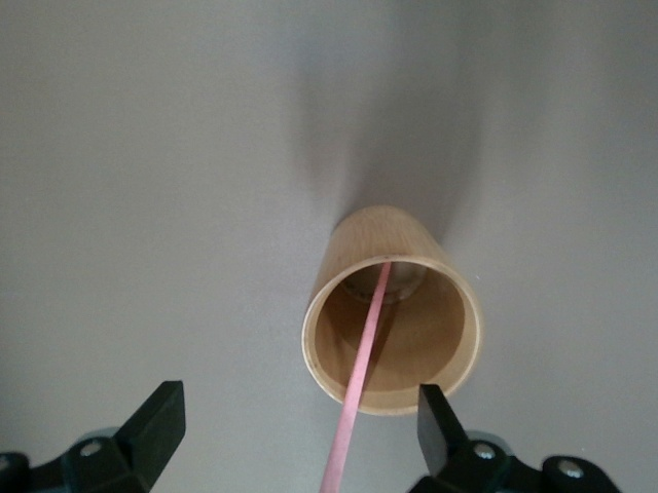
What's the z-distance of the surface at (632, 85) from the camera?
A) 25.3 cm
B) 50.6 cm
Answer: A)
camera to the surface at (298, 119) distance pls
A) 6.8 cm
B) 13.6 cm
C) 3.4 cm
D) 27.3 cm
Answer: D)
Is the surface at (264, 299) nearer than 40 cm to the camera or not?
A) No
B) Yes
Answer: B)
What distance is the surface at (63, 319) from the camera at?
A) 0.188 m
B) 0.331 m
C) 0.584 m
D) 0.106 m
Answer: B)
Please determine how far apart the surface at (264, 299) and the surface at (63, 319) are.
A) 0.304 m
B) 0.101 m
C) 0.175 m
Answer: C)
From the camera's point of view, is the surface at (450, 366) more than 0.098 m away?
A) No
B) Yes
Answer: B)
